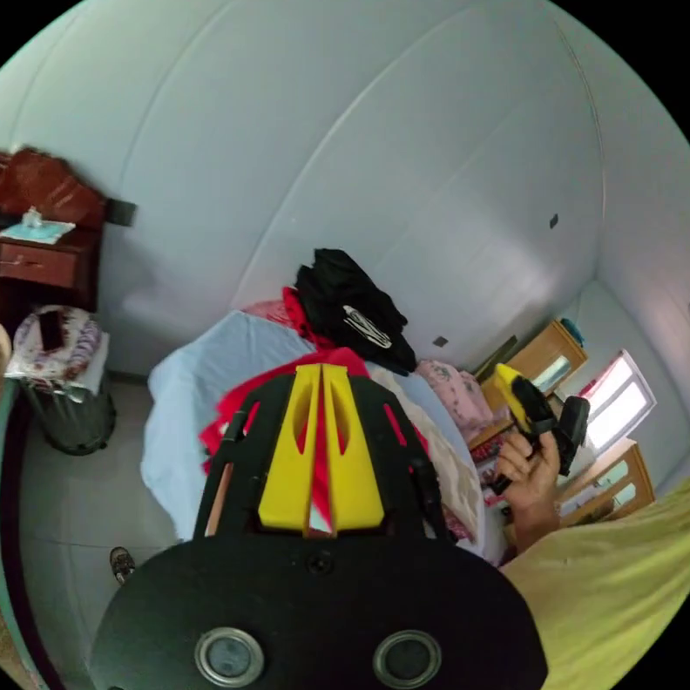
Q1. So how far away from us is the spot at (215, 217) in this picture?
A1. ~71.5 cm.

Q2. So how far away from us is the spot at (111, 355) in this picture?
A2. ~83.9 cm.

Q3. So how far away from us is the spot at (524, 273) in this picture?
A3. ~159.2 cm.

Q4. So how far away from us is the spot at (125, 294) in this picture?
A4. ~71.5 cm.

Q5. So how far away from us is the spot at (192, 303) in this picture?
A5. ~89.9 cm.

